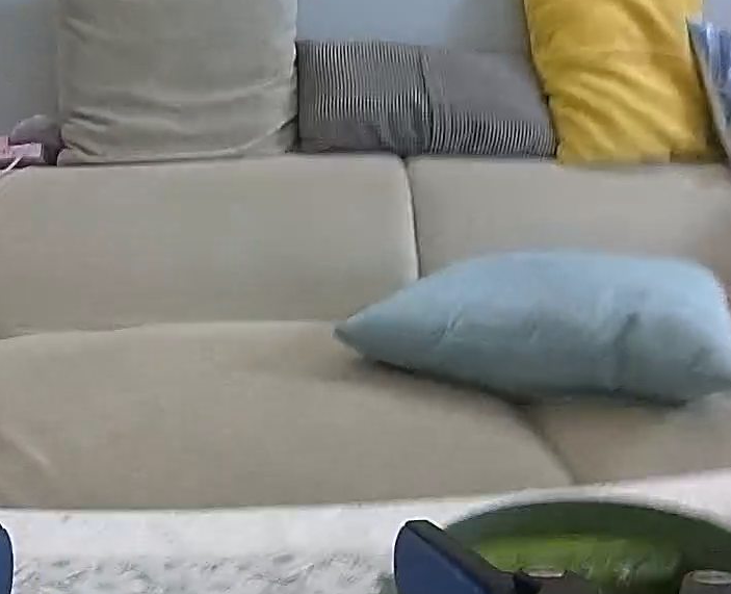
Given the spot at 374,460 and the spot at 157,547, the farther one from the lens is the spot at 374,460.
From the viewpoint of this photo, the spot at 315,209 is 131 cm away.
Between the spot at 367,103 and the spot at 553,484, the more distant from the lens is the spot at 367,103.
